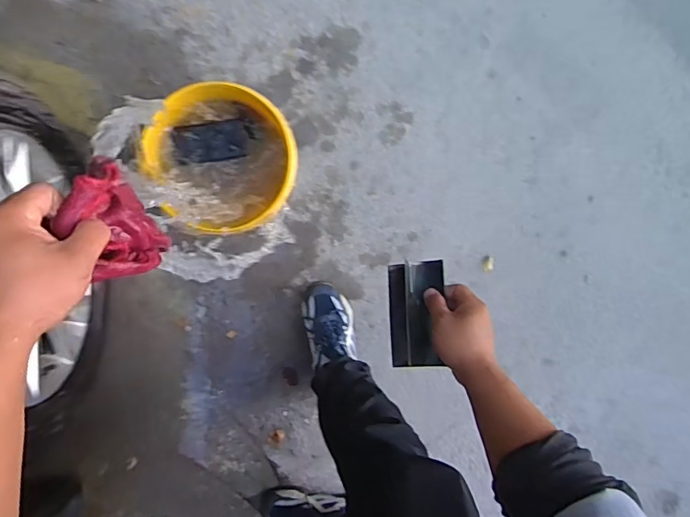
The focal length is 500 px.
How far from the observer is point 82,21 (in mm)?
1028

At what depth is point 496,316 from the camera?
1227mm

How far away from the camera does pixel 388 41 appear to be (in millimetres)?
1097

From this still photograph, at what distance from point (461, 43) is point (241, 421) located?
3.294 ft

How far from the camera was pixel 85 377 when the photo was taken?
3.154 feet

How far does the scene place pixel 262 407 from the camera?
117.2 cm

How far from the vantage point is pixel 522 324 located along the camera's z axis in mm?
1224

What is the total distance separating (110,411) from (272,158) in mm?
704

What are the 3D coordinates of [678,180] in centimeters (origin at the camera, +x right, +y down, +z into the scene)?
(79.5, -18.7, 121.6)

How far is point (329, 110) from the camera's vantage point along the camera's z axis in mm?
1107

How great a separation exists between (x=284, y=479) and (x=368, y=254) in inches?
23.00

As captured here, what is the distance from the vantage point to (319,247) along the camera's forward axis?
3.768 ft

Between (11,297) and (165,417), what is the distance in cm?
92.0

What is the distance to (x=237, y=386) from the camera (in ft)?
3.776

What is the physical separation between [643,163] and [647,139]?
0.183 ft

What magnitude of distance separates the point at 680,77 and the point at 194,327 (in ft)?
4.080

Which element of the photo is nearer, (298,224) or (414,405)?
(298,224)

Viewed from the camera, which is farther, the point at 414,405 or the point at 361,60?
the point at 414,405

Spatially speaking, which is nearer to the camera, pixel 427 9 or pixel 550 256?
pixel 427 9

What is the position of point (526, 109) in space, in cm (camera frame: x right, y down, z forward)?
(41.2, -34.0, 114.4)

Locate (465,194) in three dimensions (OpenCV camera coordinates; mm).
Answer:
(281, -151, 1171)
